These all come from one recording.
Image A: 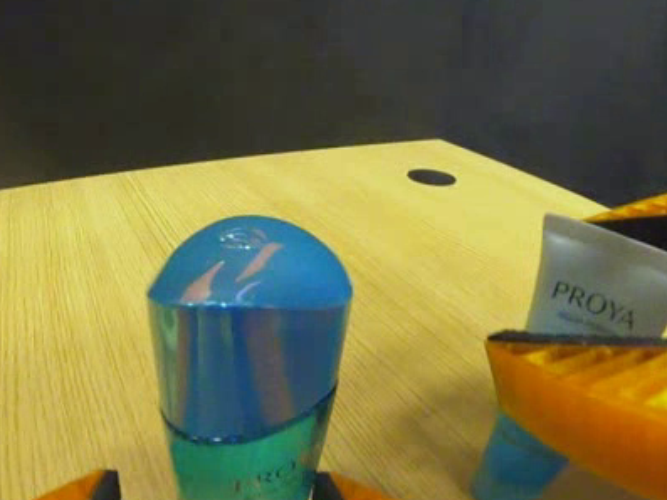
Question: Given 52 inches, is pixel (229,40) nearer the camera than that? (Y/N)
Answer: Y.

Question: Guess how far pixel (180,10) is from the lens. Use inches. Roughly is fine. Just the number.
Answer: 19

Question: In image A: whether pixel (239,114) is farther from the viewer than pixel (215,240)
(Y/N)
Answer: Y.

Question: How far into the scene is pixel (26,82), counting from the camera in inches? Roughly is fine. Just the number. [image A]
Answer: 17

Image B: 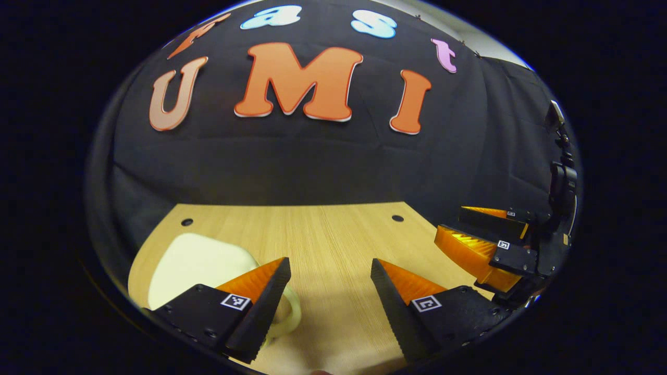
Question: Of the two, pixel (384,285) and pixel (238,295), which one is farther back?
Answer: pixel (384,285)

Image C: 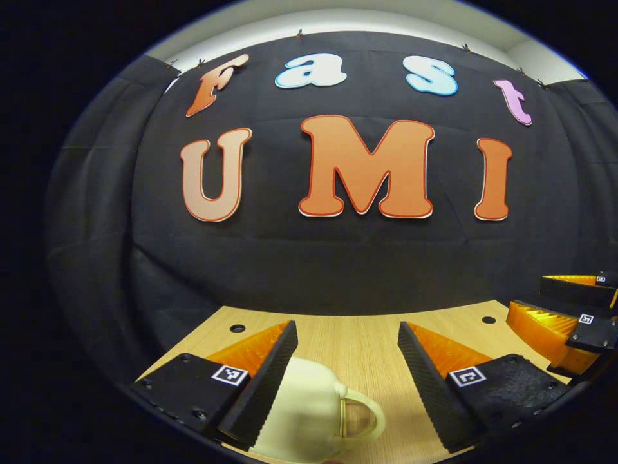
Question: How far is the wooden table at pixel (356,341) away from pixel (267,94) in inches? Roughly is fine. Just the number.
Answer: 34

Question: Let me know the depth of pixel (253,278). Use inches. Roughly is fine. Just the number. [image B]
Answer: 4

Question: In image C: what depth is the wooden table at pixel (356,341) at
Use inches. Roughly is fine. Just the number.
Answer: 20

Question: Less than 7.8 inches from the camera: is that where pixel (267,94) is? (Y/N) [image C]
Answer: N.

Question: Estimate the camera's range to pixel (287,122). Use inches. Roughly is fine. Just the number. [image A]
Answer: 25

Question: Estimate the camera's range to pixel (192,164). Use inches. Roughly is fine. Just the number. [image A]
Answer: 23

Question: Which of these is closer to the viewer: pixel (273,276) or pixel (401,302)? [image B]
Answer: pixel (401,302)

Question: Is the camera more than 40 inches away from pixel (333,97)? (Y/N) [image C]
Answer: N.

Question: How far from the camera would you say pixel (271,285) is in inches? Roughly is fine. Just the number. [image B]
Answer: 4

